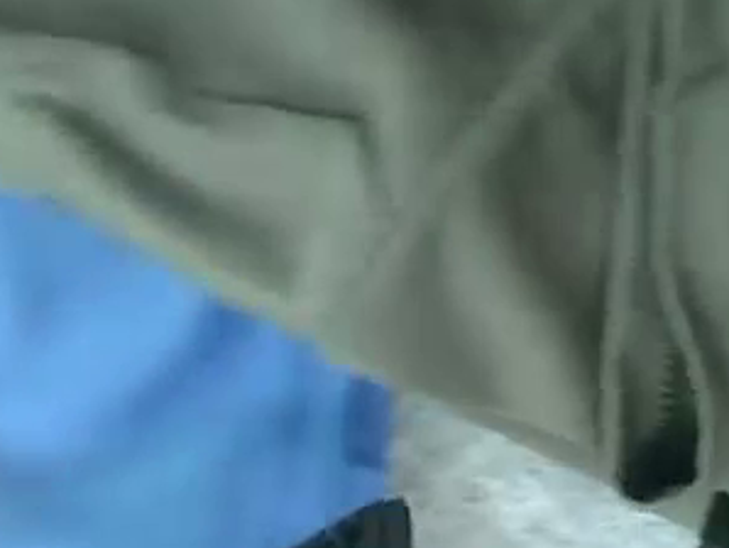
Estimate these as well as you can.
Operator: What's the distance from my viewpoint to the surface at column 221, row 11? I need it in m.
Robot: 0.210 meters from the camera.
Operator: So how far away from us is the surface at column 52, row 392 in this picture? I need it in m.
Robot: Estimated at 0.208 meters.
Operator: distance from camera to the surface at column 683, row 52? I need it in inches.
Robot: The surface at column 683, row 52 sits about 7.7 inches away.
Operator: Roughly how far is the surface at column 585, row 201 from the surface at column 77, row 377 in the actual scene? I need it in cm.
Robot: That's roughly 10.0 centimeters.
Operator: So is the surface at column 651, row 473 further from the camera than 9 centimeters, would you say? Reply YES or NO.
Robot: YES
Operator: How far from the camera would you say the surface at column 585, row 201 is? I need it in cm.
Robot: The camera is 20.7 centimeters from the surface at column 585, row 201.
